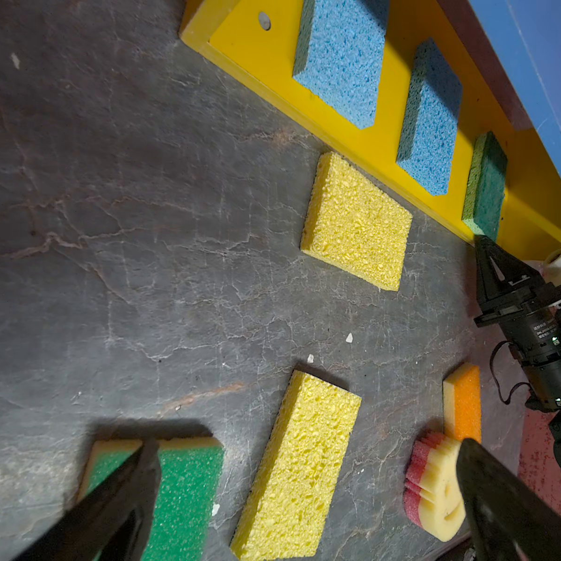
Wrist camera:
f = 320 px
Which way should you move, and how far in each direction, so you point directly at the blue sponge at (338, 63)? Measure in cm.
right by 2.5 centimetres, then up by 11.6 centimetres

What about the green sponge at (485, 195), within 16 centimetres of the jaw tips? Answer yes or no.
no

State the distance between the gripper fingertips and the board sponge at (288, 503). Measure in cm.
approx. 17.1 centimetres

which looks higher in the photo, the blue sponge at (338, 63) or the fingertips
the blue sponge at (338, 63)

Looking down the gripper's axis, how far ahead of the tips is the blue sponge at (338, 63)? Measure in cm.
approx. 20.8 centimetres

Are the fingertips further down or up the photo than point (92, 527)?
up

